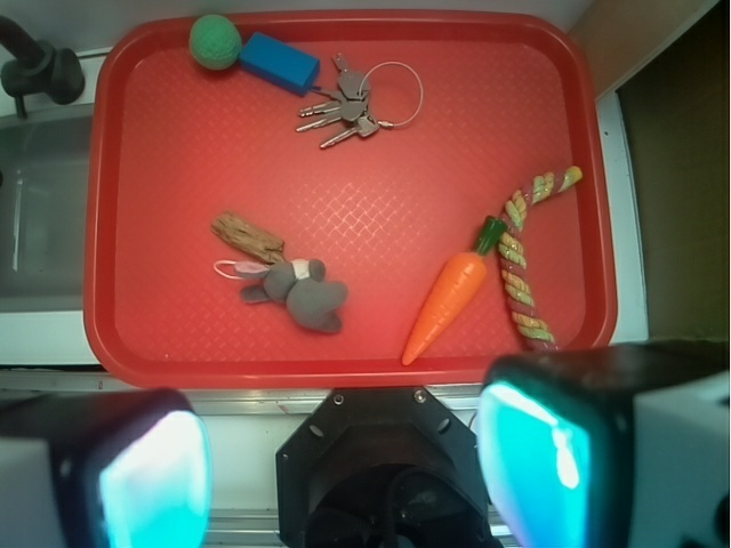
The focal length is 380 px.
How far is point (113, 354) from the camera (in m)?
0.279
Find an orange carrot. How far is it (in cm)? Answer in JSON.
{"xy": [448, 300], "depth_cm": 27.8}
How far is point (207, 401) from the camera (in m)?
0.291
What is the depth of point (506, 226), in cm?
28.1
